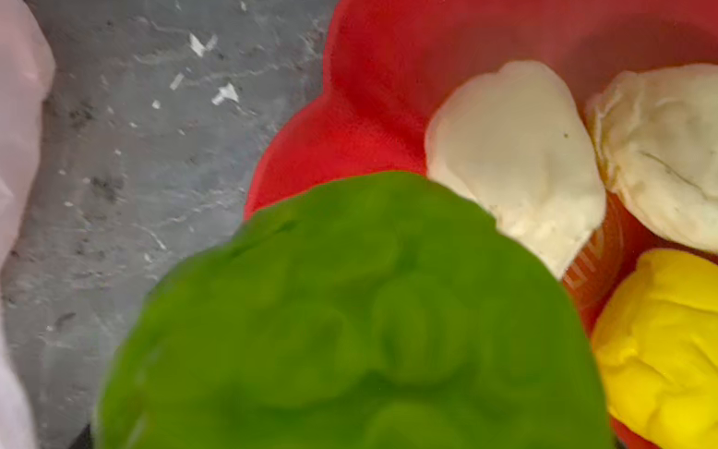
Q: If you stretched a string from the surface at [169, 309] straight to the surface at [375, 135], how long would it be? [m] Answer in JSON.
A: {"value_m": 0.178}
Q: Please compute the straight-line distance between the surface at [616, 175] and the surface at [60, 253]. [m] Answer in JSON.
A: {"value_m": 0.231}
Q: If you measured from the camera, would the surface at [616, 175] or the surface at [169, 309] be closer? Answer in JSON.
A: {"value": "surface at [169, 309]"}
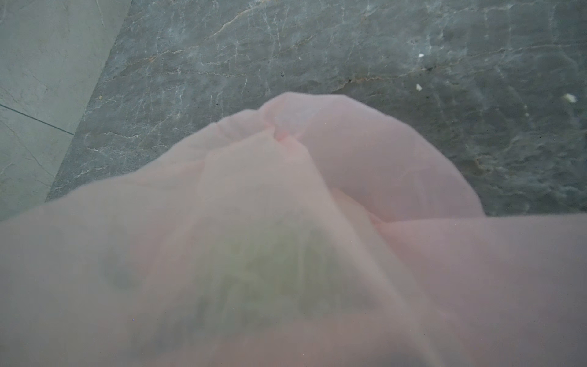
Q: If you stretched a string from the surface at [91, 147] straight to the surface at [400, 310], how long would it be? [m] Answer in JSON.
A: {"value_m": 0.349}
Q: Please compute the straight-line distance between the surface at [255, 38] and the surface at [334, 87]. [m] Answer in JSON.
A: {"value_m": 0.103}
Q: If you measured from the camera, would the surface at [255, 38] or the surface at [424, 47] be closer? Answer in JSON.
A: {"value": "surface at [424, 47]"}
